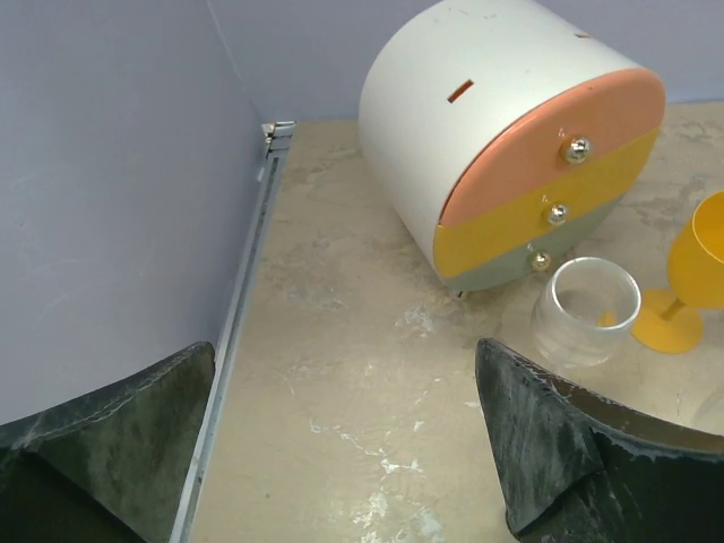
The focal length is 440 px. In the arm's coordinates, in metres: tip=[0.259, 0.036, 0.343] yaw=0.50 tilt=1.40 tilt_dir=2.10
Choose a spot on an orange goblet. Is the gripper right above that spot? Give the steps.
Orange goblet: at (696, 277)
Spot straight below the gripper: (408, 482)
Offset right in the image ≈ 0.244 m
Offset up in the image ≈ 0.125 m
Image right, in the arm's axes = (cos(yaw), sin(yaw)) = (cos(0.50), sin(0.50)) = (0.878, 0.479)
Image up, in the arm's axes = (-sin(yaw), cos(yaw)) = (-0.479, 0.878)
Move = offset right * image right + offset up * image up = 0.244 * (0.878, 0.479) + 0.125 * (-0.479, 0.878) = (0.154, 0.227) m
Target = tip + move = (0.259, 0.036) + (0.154, 0.227) = (0.413, 0.263) m
Distance to move = sqrt(0.154^2 + 0.227^2) = 0.274 m
Lined up (within 0.02 m)? 0.274 >= 0.02, so no
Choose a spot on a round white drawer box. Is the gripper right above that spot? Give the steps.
Round white drawer box: at (498, 125)
Spot straight below the gripper: (408, 482)
Offset right in the image ≈ 0.090 m
Offset up in the image ≈ 0.197 m
Image right, in the arm's axes = (cos(yaw), sin(yaw)) = (cos(0.50), sin(0.50)) = (0.878, 0.479)
Image up, in the arm's axes = (-sin(yaw), cos(yaw)) = (-0.479, 0.878)
Move = offset right * image right + offset up * image up = 0.090 * (0.878, 0.479) + 0.197 * (-0.479, 0.878) = (-0.015, 0.216) m
Target = tip + move = (0.259, 0.036) + (-0.015, 0.216) = (0.244, 0.252) m
Distance to move = sqrt((-0.015)^2 + 0.216^2) = 0.217 m
Lined up (within 0.02 m)? 0.217 >= 0.02, so no
